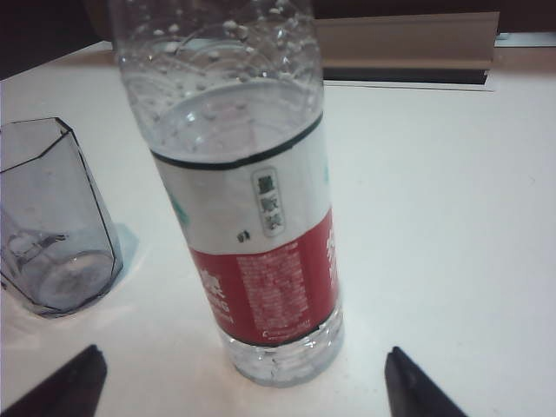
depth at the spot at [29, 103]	0.644 meters.
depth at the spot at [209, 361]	0.208 meters.
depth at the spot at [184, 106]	0.107 meters.
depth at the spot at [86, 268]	0.247 meters.
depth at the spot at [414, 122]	0.393 meters.
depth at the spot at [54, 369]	0.219 meters.
